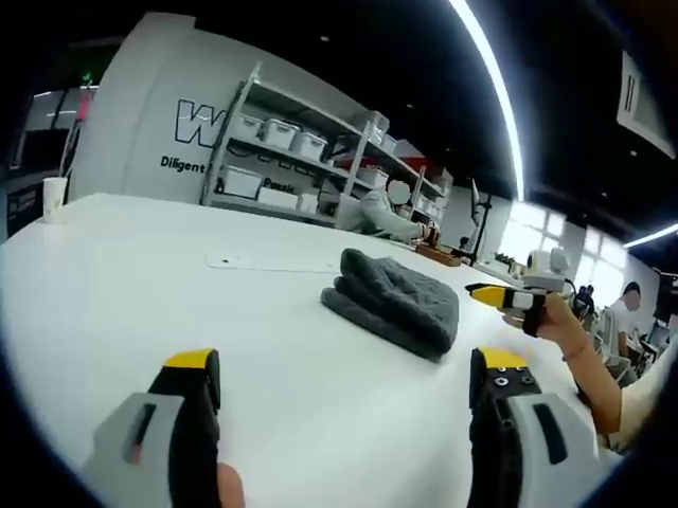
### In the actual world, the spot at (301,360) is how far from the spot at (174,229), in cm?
approximately 40.8 cm

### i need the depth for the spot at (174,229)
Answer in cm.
approximately 37.5 cm

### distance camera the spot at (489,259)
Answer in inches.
approximately 117.0 in

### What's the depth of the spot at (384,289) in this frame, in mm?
approximately 274 mm

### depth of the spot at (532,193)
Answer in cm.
approximately 377.3 cm

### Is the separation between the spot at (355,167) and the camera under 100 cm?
no

